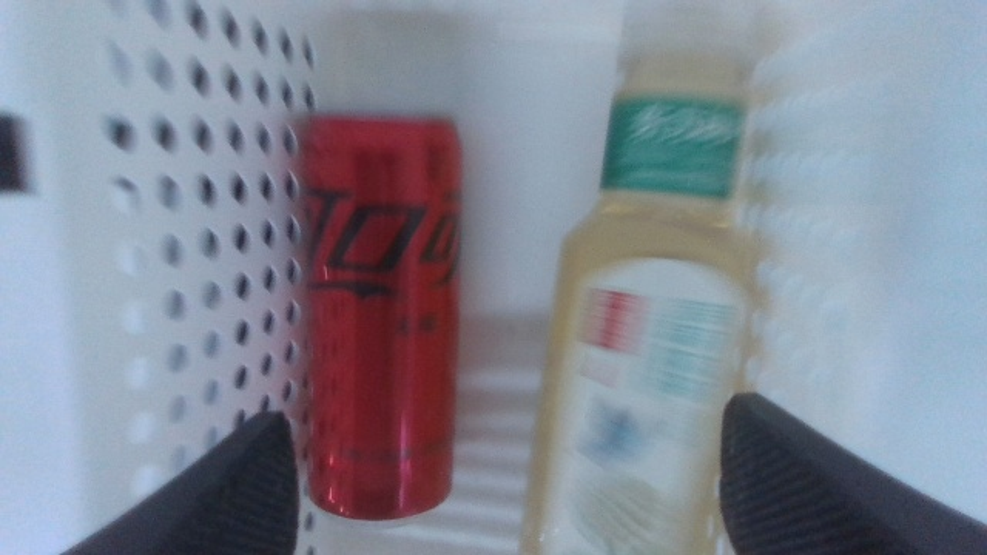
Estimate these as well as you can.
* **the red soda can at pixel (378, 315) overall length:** 13.4 cm
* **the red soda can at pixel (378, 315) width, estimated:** 5.0 cm
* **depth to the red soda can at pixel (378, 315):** 22.8 cm
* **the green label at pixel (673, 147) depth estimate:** 20.1 cm
